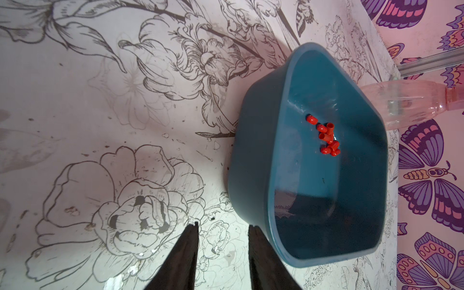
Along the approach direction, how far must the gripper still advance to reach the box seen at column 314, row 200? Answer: 11.6 centimetres more.
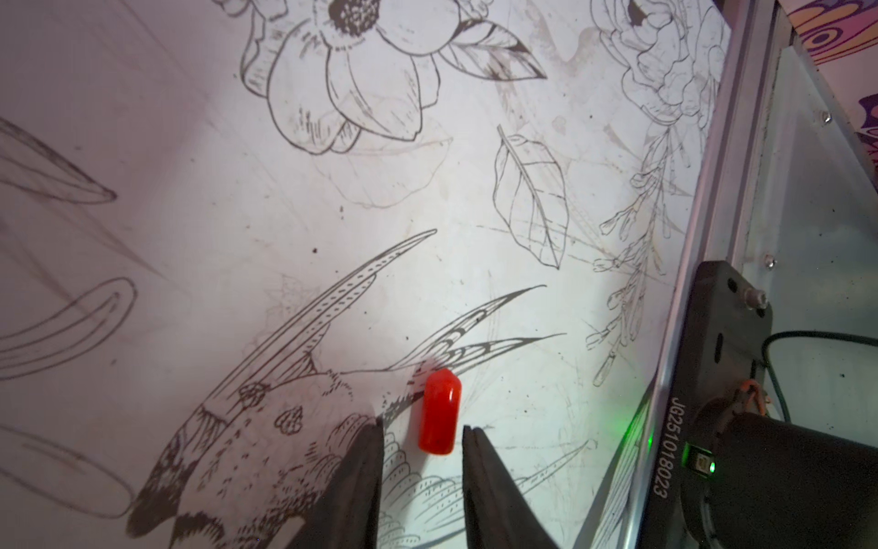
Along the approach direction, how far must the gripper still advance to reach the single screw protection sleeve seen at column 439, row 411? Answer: 0.7 centimetres more.
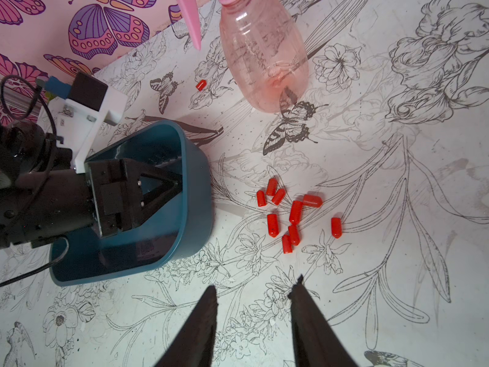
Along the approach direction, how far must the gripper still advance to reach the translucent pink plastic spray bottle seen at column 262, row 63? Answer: 16.5 centimetres more.
